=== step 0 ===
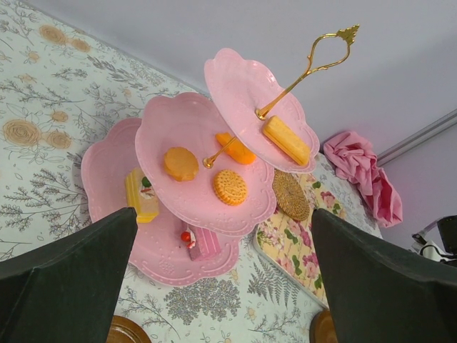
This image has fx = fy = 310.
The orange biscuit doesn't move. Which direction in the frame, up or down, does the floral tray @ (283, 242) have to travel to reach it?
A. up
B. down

A. up

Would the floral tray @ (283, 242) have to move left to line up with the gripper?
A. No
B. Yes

B. Yes

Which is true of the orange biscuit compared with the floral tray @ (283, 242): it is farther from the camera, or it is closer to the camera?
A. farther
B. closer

B. closer

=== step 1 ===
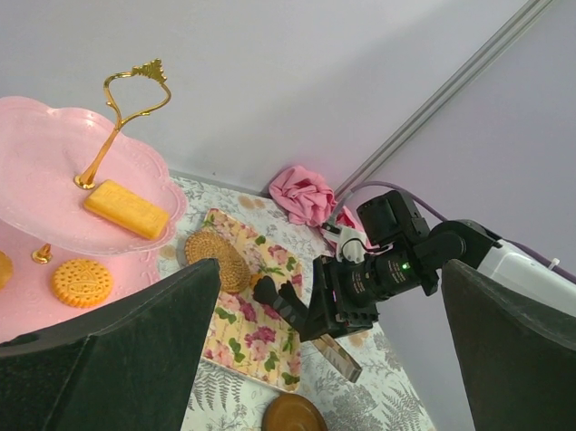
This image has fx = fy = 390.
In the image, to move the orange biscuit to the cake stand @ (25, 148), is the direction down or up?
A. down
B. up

B. up

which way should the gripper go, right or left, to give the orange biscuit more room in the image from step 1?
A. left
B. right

B. right

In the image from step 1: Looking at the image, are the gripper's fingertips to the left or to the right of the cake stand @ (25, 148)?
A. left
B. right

B. right

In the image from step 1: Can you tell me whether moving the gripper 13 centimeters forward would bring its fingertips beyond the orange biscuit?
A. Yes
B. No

A. Yes

